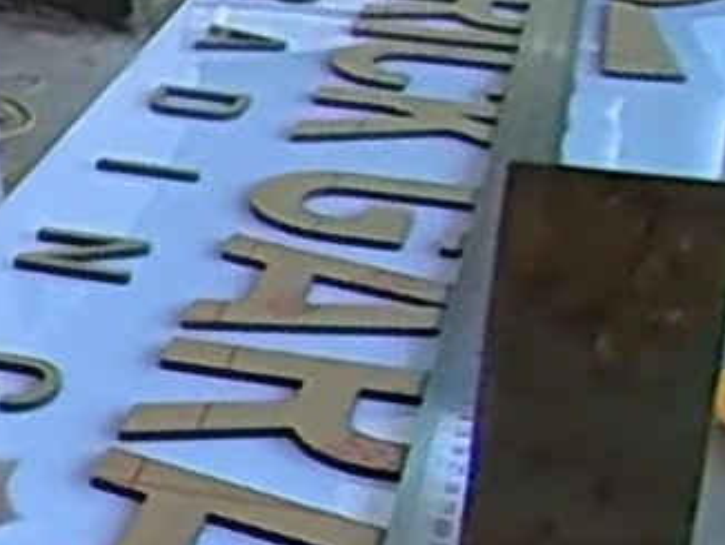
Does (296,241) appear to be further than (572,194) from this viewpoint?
Yes

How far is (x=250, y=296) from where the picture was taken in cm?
57.2

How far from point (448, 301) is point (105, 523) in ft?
0.567

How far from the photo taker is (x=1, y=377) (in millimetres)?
512

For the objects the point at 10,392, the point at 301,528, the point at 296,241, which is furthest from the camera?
the point at 296,241

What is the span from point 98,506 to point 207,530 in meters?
0.031

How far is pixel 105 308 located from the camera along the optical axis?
0.562 m

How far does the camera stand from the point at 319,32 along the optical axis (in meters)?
0.842

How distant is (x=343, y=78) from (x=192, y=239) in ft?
0.665

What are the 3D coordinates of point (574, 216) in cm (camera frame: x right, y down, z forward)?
(2.3, -0.6, 18.6)

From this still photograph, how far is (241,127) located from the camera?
28.72 inches

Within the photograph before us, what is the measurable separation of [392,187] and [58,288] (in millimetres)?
158

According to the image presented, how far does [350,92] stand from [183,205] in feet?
0.522

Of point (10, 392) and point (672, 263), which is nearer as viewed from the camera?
point (672, 263)

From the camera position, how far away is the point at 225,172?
682 millimetres

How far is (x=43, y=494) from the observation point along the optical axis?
1.514 ft

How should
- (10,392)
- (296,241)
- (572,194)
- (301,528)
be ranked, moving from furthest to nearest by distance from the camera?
(296,241) > (10,392) > (301,528) > (572,194)

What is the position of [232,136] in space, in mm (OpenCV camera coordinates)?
(-55, -57, 721)

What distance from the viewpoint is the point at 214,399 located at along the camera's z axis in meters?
0.515

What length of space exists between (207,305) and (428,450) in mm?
111

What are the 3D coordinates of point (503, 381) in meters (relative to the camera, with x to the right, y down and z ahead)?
(0.016, 0.012, 0.195)

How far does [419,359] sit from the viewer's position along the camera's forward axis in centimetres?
54.7
